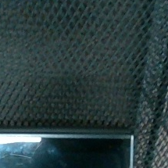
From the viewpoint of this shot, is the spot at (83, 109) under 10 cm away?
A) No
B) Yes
A
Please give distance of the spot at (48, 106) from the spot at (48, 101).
0.6 cm.
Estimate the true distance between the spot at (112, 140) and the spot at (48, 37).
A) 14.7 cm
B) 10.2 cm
A
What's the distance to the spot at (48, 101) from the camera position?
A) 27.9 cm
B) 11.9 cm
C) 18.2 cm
A
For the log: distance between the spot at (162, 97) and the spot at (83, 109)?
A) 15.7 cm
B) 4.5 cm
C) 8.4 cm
C
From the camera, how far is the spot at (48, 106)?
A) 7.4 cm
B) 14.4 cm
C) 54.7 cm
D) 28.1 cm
D
